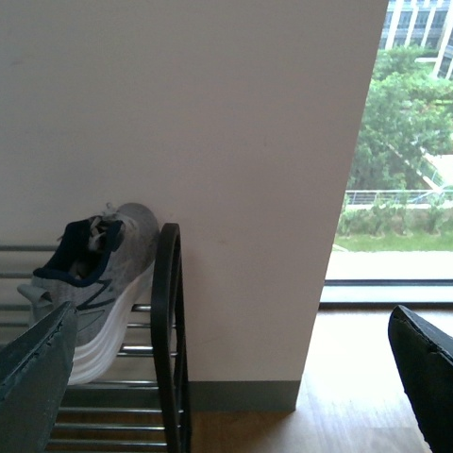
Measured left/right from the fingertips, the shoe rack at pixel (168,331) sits 46 mm to the left.
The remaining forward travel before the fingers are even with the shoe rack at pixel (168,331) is 222 mm.
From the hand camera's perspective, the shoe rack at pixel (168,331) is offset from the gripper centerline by 229 mm down.
